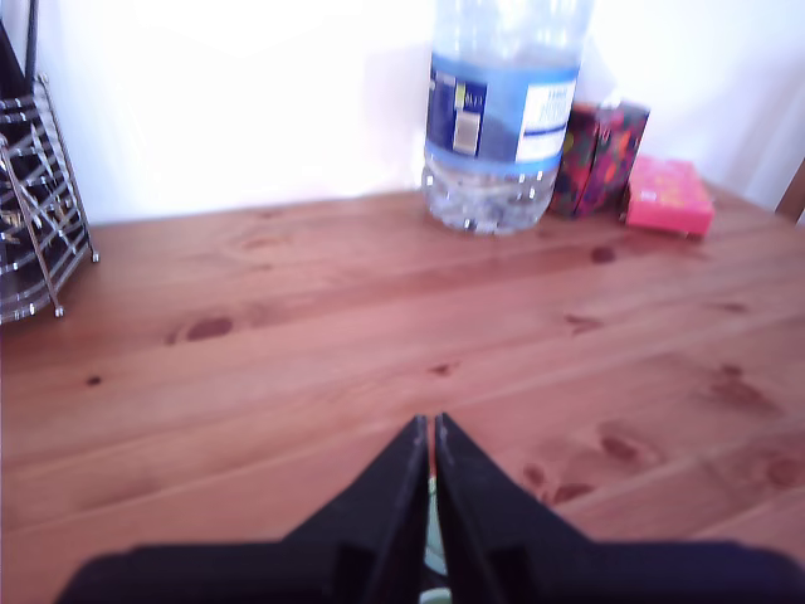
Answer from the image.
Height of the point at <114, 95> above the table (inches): 5
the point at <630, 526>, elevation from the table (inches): 0
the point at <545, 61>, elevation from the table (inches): 7
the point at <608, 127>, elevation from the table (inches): 4
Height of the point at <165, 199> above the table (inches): 1
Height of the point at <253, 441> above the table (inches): 0
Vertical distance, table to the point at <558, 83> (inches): 7
